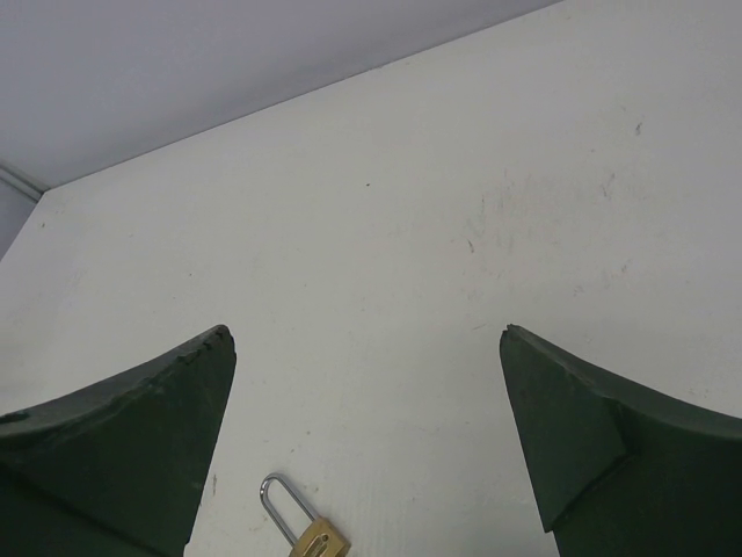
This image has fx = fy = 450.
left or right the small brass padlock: Left.
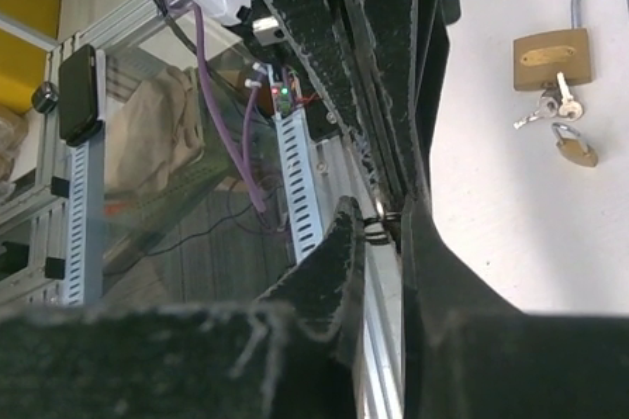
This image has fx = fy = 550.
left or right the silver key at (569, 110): Right.
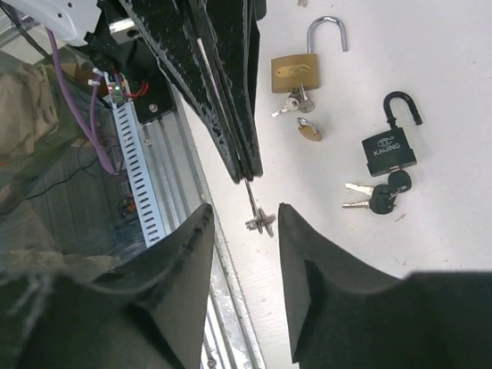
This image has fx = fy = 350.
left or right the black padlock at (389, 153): Right.
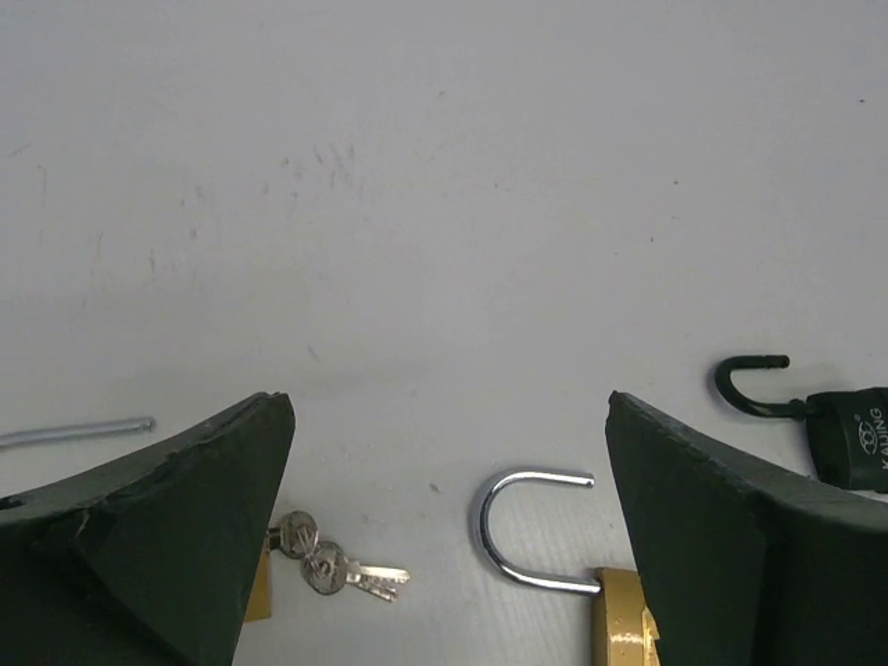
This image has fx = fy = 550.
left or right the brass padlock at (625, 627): Right.
